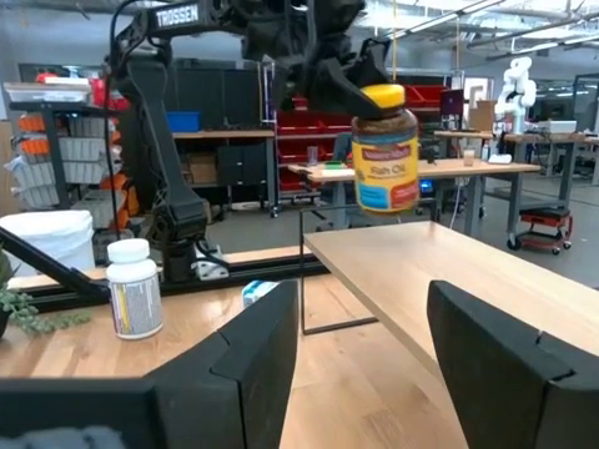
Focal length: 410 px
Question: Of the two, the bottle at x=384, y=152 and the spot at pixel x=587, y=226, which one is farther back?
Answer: The spot at pixel x=587, y=226, I'd say.

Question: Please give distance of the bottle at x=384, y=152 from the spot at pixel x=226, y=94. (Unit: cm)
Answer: I get 431.4 centimetres.

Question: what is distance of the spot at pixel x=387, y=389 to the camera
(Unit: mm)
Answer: The camera is 442 millimetres from the spot at pixel x=387, y=389.

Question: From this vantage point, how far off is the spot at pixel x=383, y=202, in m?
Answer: The depth is 0.458 metres.

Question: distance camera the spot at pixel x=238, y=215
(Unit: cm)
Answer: It's roughly 450.7 centimetres from the lens.

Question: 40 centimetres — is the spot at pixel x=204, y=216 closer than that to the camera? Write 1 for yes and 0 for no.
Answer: 0

